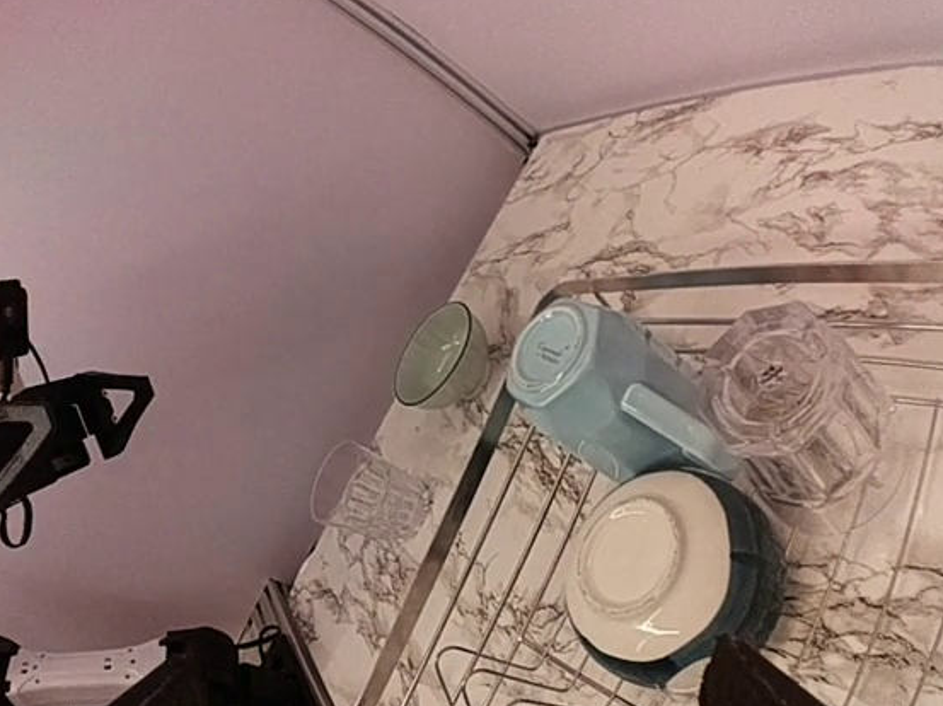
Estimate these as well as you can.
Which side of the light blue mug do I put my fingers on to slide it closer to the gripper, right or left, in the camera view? right
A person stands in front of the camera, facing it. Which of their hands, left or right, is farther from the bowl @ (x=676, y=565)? right
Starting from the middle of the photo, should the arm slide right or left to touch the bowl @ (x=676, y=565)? right
